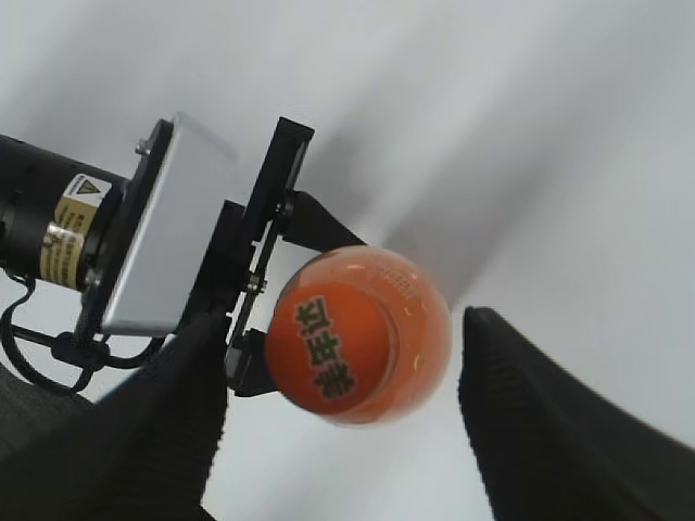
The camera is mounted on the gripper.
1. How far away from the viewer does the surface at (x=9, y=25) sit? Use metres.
I'd estimate 0.430m.
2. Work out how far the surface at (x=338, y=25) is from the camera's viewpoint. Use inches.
15.0in from the camera.
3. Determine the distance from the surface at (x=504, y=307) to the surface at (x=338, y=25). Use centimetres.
The distance is about 22.8cm.
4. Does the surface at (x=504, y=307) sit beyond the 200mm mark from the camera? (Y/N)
Y
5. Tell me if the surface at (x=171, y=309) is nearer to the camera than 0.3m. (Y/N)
Y
